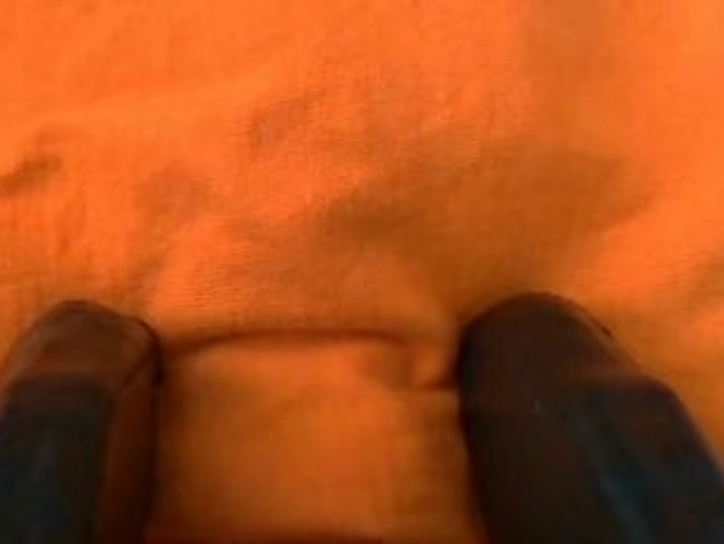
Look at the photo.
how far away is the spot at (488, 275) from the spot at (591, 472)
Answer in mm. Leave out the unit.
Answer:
32
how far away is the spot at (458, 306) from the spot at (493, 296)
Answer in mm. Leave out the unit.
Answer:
4
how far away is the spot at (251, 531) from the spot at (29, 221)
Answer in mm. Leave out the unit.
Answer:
39
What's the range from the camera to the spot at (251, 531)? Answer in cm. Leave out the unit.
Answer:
9.3
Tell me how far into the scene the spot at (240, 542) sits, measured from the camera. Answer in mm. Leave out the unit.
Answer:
95
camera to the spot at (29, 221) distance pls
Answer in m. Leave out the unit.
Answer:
0.095
